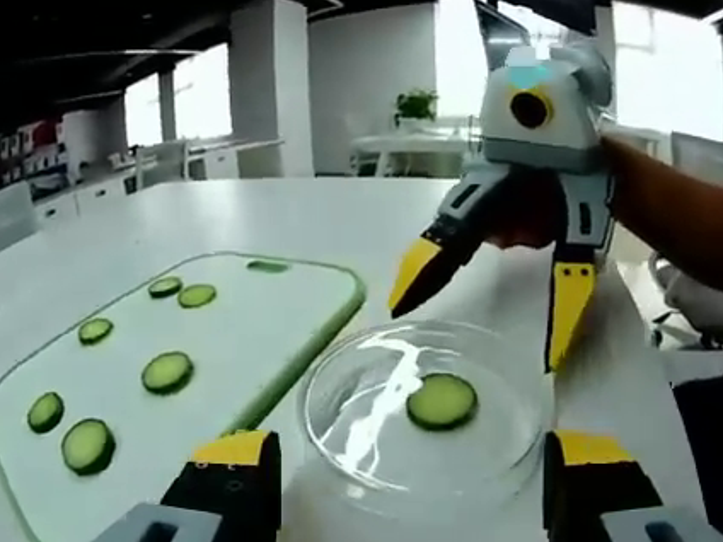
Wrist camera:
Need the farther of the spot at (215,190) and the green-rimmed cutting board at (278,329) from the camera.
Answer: the spot at (215,190)
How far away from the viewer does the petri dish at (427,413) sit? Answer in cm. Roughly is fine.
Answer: approximately 15 cm
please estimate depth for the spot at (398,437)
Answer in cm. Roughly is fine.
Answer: approximately 14 cm
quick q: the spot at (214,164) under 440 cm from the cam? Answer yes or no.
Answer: yes
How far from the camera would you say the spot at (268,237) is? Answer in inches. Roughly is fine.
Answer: approximately 16 in
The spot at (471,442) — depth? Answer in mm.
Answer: approximately 135 mm
